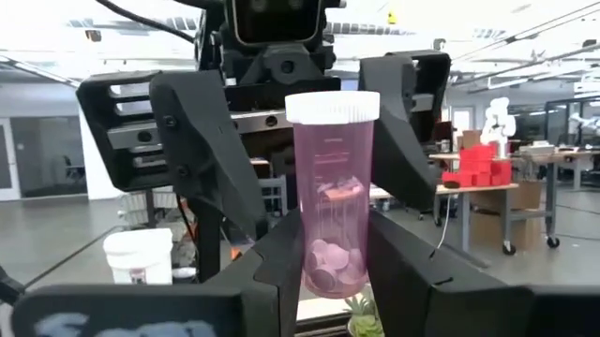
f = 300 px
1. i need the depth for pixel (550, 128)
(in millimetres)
Roughly 4894 millimetres
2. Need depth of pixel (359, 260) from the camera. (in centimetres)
Roughly 9.7 centimetres
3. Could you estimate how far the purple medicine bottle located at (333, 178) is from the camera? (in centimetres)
Roughly 8.7 centimetres
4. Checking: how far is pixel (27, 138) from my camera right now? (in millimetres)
Roughly 4729 millimetres
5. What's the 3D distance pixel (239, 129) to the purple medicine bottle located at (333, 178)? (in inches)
Roughly 3.1 inches
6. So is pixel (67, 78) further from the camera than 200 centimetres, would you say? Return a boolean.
True
